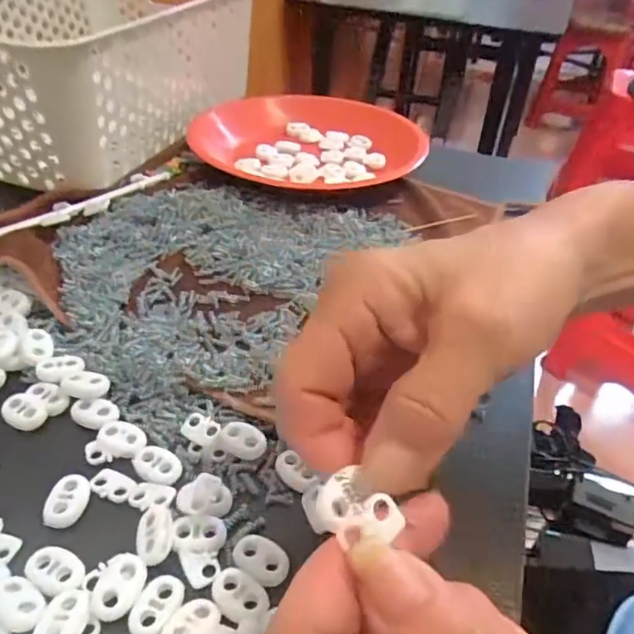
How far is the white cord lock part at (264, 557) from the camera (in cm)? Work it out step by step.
Edges: (238, 541), (286, 577)
Real span ~ 2.3 cm
Span in the image = sqrt((286 - 238)**2 + (577 - 541)**2) = 60 px
Focal length ~ 560 px
Distance from the camera = focal length * real span / span in the image = 560 * 2.3 / 60 = 21.5 cm
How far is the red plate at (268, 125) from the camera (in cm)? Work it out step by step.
Edges: (186, 143), (429, 143)
Real span ~ 21.2 cm
Span in the image = 429 - 186 = 243 px
Distance from the camera = focal length * real span / span in the image = 560 * 21.2 / 243 = 48.9 cm
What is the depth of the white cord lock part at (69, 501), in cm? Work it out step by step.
Edges: (80, 474), (53, 528)
Real span ~ 2.4 cm
Span in the image = sqrt((80 - 53)**2 + (528 - 474)**2) = 60 px
Distance from the camera = focal length * real span / span in the image = 560 * 2.4 / 60 = 22.4 cm
